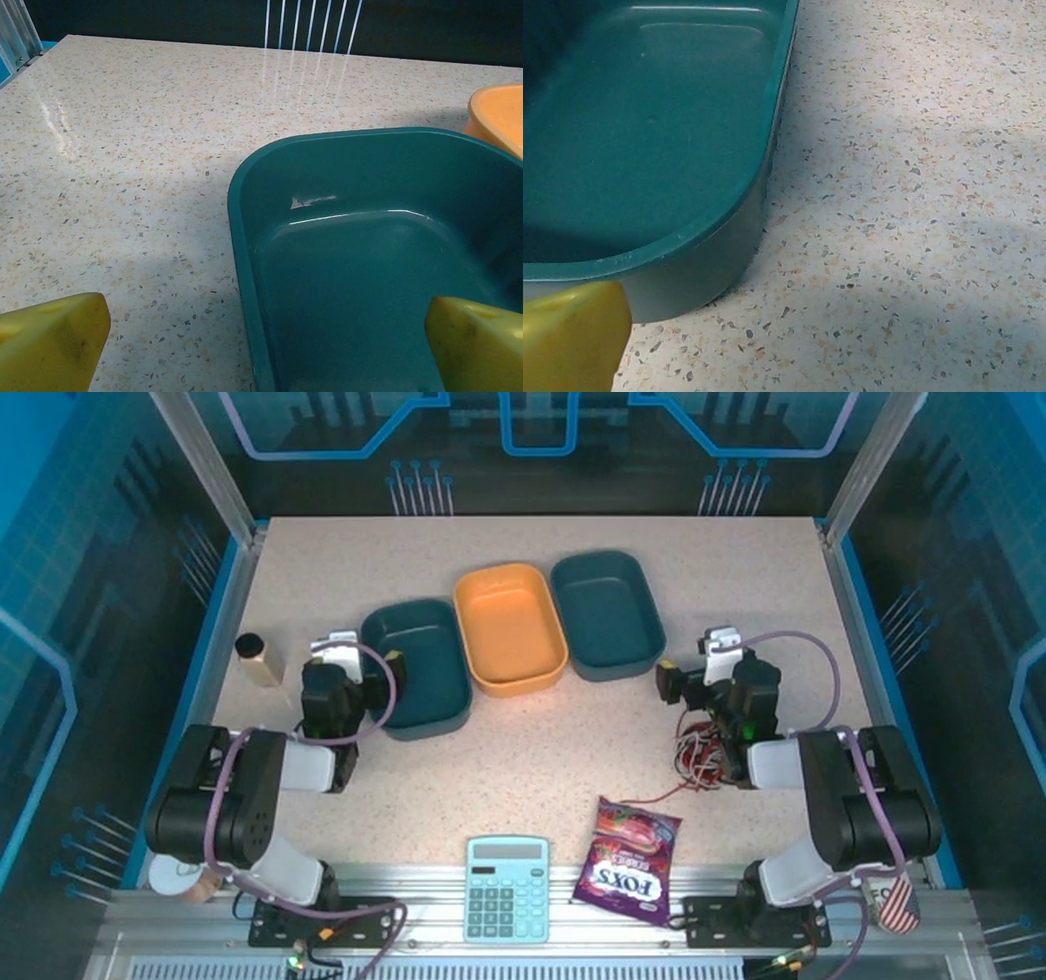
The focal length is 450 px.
[INFO] TCP to the teal tray at (624, 90) along tool axis: 175 mm
[INFO] lateral correction for the teal tray at (624, 90): left: 129 mm
